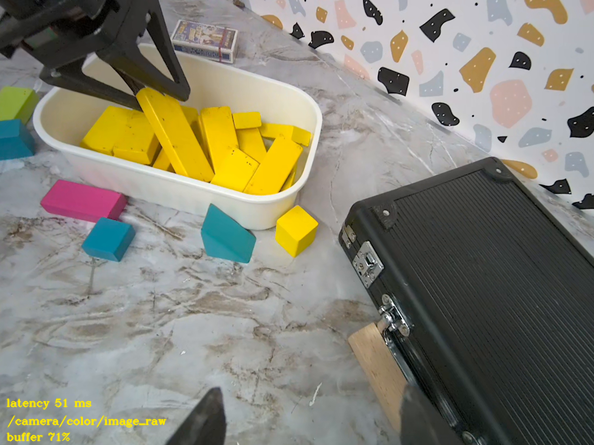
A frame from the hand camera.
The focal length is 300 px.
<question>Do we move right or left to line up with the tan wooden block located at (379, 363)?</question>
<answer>right</answer>
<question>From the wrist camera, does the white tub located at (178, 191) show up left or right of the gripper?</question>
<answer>left</answer>
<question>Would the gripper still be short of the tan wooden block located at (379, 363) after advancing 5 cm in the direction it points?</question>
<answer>yes</answer>
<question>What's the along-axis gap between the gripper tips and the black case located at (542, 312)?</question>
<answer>13.3 cm</answer>
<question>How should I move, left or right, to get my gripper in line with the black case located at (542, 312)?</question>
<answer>right</answer>
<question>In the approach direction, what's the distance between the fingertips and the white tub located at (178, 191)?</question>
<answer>18.7 cm</answer>
